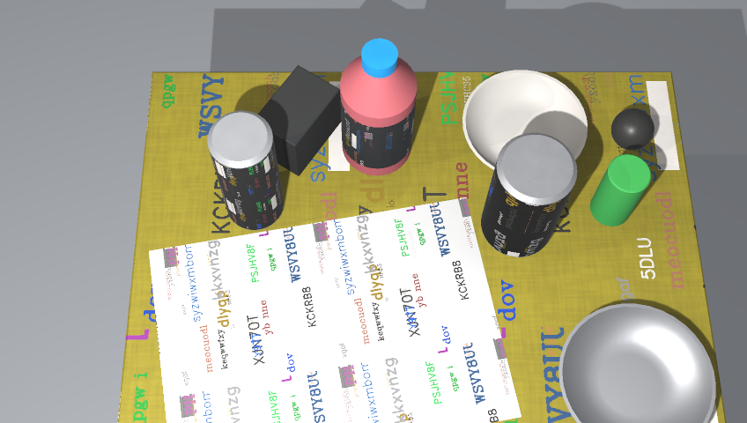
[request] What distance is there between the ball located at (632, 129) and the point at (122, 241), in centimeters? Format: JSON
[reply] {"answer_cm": 104}
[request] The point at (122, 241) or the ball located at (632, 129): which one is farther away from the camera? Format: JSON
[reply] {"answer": "point at (122, 241)"}
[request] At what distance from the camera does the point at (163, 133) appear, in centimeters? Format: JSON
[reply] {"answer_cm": 94}
